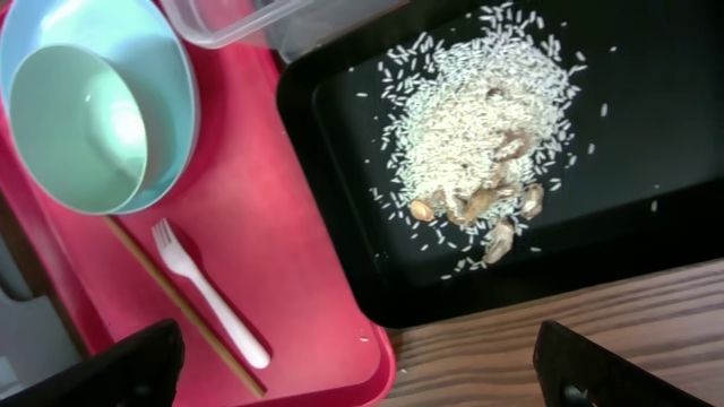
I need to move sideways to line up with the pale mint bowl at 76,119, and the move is 9.2 inches left.
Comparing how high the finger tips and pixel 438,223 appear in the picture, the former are lower.
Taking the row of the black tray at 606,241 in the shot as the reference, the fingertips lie below it.
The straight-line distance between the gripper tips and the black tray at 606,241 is 8.6 inches.
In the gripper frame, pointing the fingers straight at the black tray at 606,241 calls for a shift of 6.4 inches right and 2.0 inches down.
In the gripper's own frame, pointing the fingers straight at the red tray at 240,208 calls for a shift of 3.8 inches left and 2.2 inches down.
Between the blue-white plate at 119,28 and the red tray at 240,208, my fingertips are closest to the red tray.
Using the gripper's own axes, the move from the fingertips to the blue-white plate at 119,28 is 7.3 inches left, 3.0 inches up and 9.4 inches forward.
